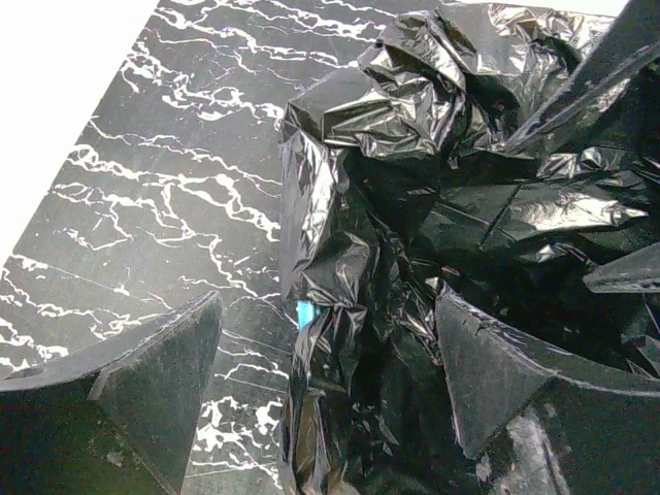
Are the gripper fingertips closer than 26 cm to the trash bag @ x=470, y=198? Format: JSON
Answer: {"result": true}
